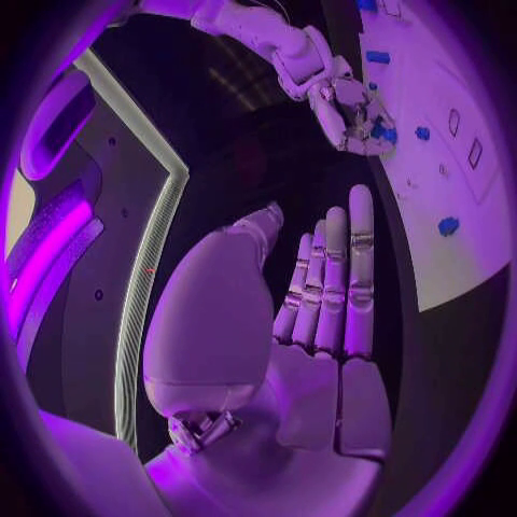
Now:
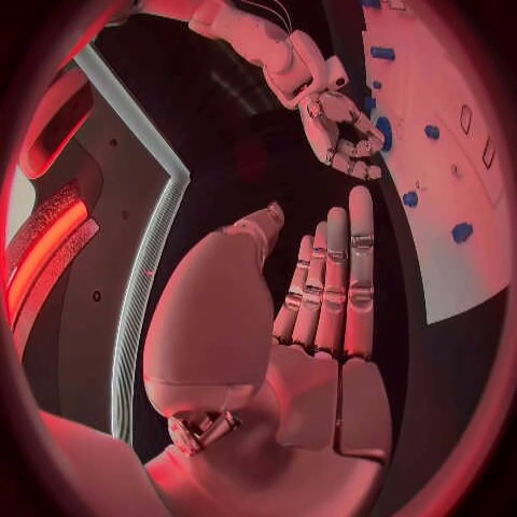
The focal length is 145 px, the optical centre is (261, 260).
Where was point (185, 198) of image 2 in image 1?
[184, 196]
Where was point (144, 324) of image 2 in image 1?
[146, 323]
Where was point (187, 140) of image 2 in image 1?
[186, 138]
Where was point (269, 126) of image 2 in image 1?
[268, 123]
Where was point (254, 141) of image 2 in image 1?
[253, 138]
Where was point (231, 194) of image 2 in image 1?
[230, 191]
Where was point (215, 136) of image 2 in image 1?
[214, 133]
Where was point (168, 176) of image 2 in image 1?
[167, 173]
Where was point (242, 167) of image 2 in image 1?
[241, 164]
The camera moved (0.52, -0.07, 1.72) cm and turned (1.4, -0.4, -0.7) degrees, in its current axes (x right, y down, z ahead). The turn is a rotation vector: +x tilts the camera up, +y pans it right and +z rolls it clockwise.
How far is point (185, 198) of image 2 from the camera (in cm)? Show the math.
Match in image 1: (184, 196)
Lens distortion: too large to triangulate
Depth ≈ 129.6 cm
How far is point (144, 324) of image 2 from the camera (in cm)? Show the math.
Match in image 1: (146, 323)
Lens distortion: too large to triangulate
Depth ≈ 94.0 cm
